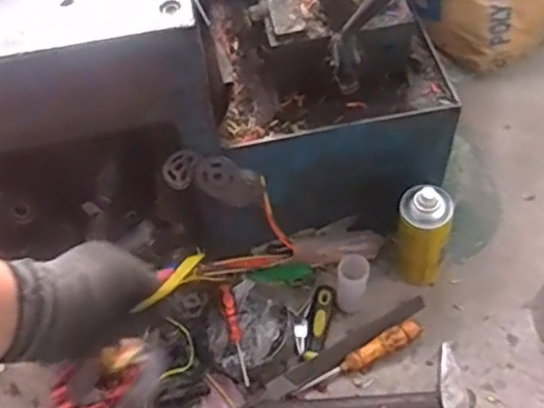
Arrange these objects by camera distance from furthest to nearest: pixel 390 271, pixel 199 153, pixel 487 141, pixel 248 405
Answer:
pixel 487 141, pixel 390 271, pixel 248 405, pixel 199 153

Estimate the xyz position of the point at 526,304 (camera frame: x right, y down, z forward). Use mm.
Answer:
(340, 134, 887)

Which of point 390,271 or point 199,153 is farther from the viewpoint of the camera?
point 390,271

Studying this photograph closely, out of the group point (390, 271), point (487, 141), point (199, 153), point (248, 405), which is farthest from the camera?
point (487, 141)

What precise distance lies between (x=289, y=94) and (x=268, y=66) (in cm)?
4.5

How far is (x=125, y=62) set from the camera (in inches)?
24.66

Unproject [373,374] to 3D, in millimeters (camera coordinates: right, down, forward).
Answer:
(130, 219, 852)

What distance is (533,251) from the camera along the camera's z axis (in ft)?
3.04

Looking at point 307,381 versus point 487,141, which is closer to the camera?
point 307,381

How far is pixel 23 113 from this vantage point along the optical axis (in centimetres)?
65.6

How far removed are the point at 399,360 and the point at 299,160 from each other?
0.29 meters

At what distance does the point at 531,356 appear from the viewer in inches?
33.60

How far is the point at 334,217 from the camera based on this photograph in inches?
35.78

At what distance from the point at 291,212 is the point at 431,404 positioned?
0.30 metres

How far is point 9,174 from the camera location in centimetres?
88.7

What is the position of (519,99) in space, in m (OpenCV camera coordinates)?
(0.403, -0.170, 1.081)

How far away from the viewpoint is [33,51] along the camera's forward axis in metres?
0.61

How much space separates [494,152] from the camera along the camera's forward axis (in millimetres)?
1029

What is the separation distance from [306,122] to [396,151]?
0.423ft

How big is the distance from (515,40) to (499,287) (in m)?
0.43

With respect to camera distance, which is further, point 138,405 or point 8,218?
point 8,218

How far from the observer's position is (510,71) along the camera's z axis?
111.1cm

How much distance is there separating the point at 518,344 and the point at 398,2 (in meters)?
0.46
